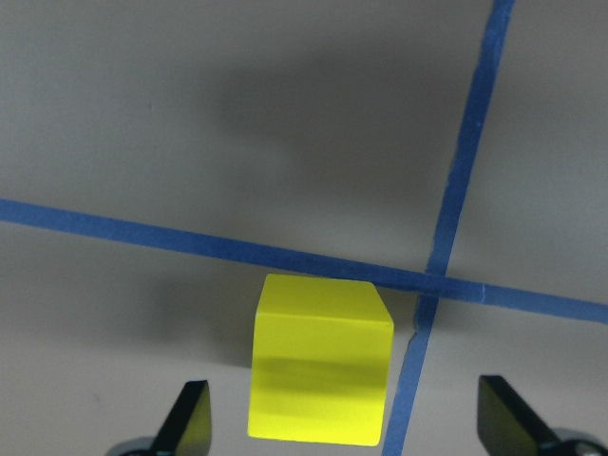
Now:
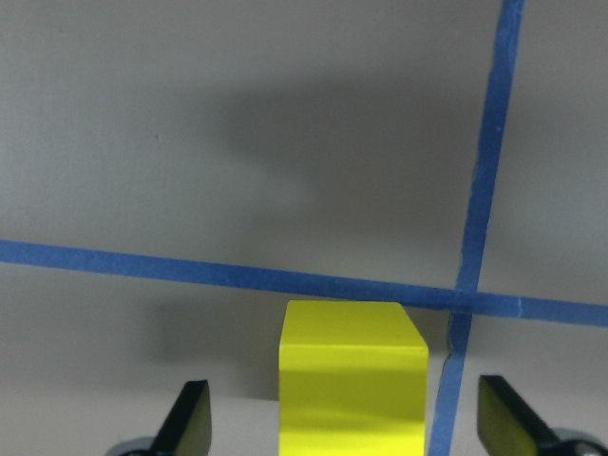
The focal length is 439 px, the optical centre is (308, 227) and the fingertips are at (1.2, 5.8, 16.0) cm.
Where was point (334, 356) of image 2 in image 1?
[307, 326]
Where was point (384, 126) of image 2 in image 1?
[370, 110]
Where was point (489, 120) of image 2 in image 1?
[471, 114]
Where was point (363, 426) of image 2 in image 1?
[329, 390]
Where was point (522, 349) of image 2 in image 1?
[482, 332]
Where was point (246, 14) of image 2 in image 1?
out of view
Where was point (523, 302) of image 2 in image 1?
[487, 289]
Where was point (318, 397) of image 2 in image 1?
[289, 364]
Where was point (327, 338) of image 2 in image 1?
[301, 310]
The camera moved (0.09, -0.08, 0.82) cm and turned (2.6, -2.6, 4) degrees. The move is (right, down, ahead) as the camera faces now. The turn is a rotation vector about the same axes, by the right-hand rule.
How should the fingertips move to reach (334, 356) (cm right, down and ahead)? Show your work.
Match in image 1: (307, 326)
Lens distortion: small
Corrected for the turn = (307, 326) rotated by (-2.6, 2.6, -4) degrees = (335, 346)
Parallax in y = 346 − 356 = -10 px
Pixels from centre = 346 − 227 = 119 px
Depth = (focal length × move down − pixels from centre × move ahead) / parallax = (439 × (-0.08) − 119 × 0.82) / (-10) = (-35.12 − 97.58) / (-10) = -132.7 / (-10) = 13.3 cm
Right of the camera = (x − centre x) × depth / focal length = (334 − 308) × 13.3 / 439 = 0.8 cm
Down from the camera = (y − centre y) × depth / focal length = (356 − 227) × 13.3 / 439 = 3.9 cm
From the fingertips = (right, down, depth) − fingertips = (0.8, 3.9, 13.3) − (1.2, 5.8, 16.0) = (-0.4, -1.9, -2.7) cm
Between the fingers? no
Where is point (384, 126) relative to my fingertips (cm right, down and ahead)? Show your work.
Match in image 1: (370, 110)
Lens distortion: small
Corrected for the turn = (370, 110) rotated by (-2.6, 2.6, -4) degrees = (382, 126)
Parallax in x = 382 − 384 = -2 px, too small to triangulate
Depth by eye ≈ 18.7 cm
Right of the camera = (x − centre x) × depth / focal length = (384 − 308) × 18.7 / 439 = 3.2 cm
Down from the camera = (y − centre y) × depth / focal length = (126 − 227) × 18.7 / 439 = -4.3 cm
From the fingertips = (right, down, depth) − fingertips = (3.2, -4.3, 18.7) − (1.2, 5.8, 16.0) = (2.0, -10.1, 2.7) cm
Between the fingers? no
